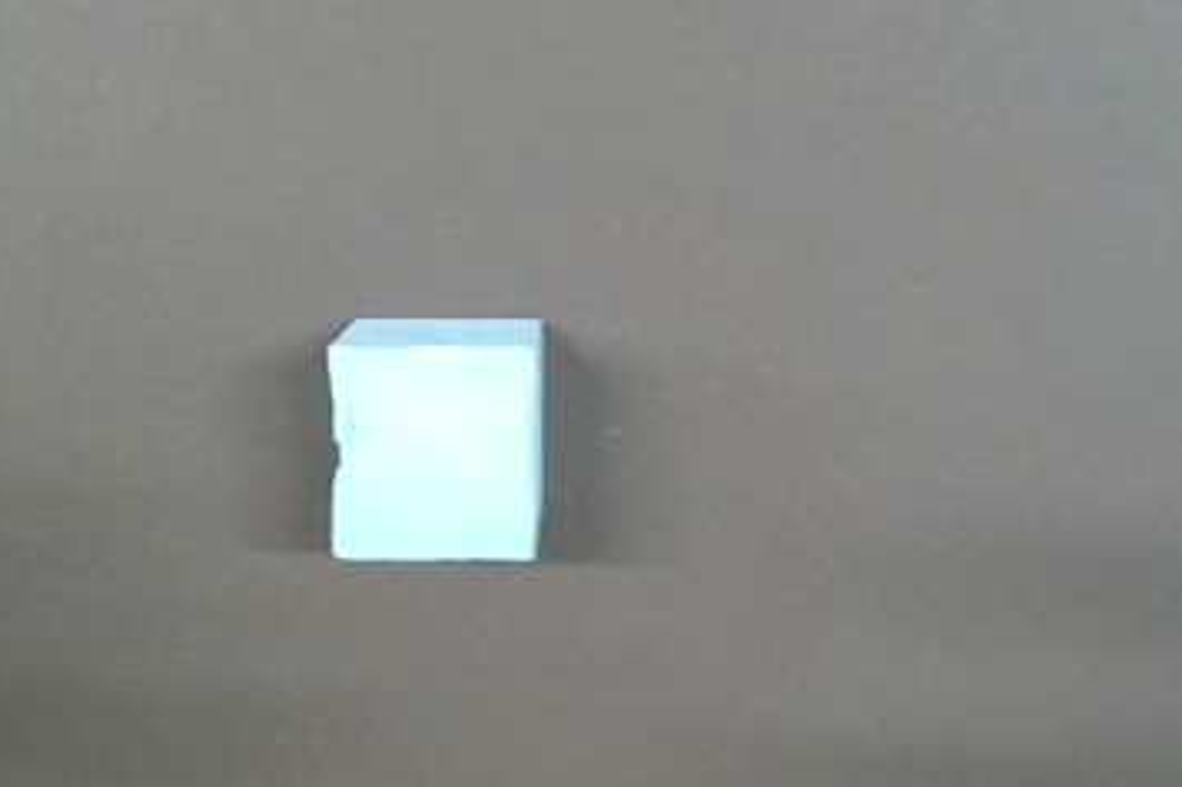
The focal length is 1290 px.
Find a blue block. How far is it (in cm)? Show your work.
Location: (436, 400)
Edges: (337, 439), (542, 439)
Size in pixels = 542 - 337 = 205 px
Actual size ~ 5.7 cm
Depth = focal length * actual size / size in pixels = 1290 * 5.7 / 205 = 35.9 cm
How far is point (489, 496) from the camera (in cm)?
36.4
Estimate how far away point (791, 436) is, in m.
0.42
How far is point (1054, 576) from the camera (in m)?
0.43
